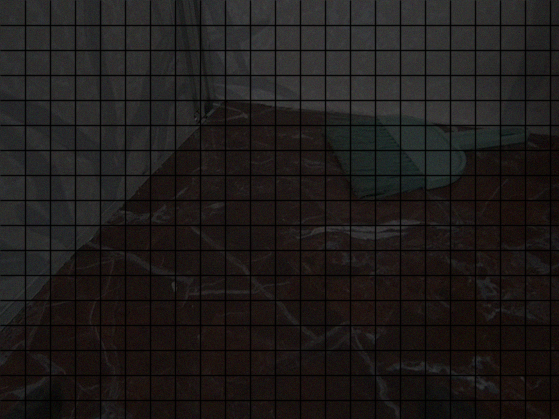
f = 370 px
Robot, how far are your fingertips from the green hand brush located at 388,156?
31.0cm
